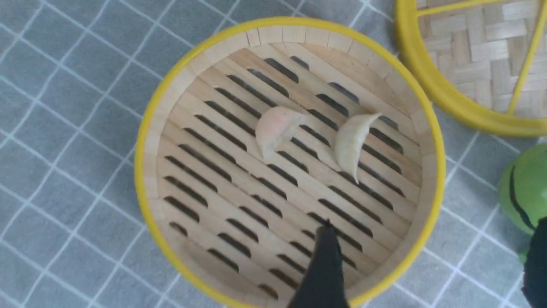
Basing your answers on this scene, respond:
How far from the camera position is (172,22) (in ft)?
1.080

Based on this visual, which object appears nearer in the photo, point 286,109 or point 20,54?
point 286,109

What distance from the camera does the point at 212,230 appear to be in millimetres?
303

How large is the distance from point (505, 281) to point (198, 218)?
0.847 ft

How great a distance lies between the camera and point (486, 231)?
1.065ft

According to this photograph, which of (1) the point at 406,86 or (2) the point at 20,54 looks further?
(2) the point at 20,54

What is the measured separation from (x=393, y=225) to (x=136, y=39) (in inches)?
10.26

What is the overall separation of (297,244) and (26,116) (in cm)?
25.4

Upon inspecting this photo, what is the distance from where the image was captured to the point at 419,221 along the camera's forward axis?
11.09 inches

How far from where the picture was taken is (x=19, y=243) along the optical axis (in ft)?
1.074

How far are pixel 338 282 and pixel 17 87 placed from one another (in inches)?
14.03

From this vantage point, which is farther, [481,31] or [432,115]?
[481,31]

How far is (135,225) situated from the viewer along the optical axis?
0.324 meters

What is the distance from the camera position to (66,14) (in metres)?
0.335

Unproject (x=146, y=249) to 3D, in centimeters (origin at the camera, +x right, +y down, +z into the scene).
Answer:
(-11.2, 7.3, 32.2)

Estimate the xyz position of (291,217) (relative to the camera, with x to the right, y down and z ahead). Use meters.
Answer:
(0.008, 0.044, 0.302)

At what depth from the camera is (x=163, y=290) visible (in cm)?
32.1

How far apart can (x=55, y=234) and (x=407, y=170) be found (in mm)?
292

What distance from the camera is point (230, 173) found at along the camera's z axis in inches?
11.98

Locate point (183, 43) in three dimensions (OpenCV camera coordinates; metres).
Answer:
(-0.082, -0.099, 0.328)

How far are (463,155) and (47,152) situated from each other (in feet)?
1.153
